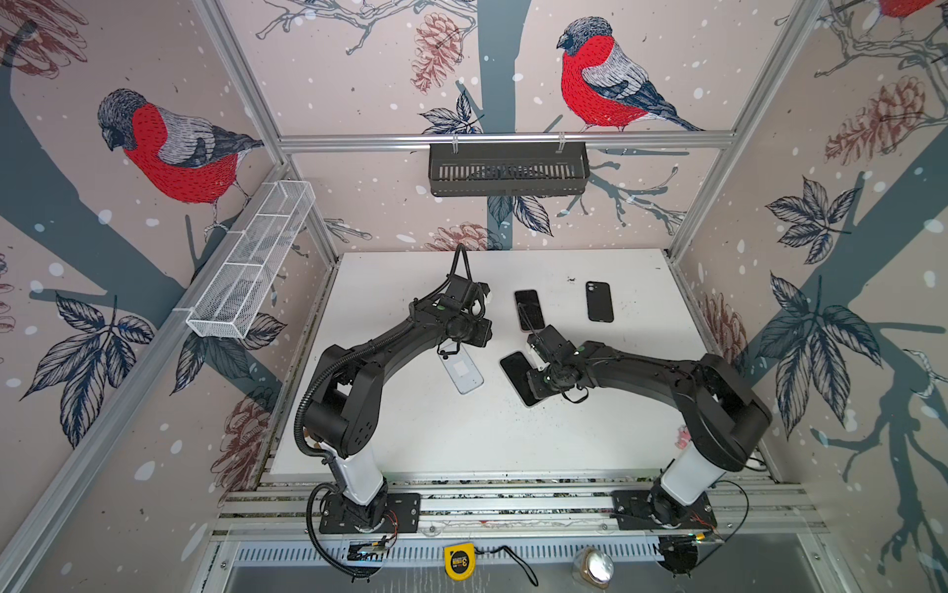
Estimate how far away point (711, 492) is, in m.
0.780
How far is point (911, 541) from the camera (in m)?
0.575
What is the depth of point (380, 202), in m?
1.132
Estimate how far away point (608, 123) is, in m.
0.940
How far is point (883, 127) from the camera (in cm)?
58.4
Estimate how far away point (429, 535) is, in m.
0.727
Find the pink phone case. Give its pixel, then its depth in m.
(531, 316), 1.078 m
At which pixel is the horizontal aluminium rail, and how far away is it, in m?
(540, 139), 0.986 m
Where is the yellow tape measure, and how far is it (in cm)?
(455, 556), 68.3 cm
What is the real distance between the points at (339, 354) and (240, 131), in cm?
68.1
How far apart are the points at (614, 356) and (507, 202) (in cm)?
65.7
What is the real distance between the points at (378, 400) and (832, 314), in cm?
83.4
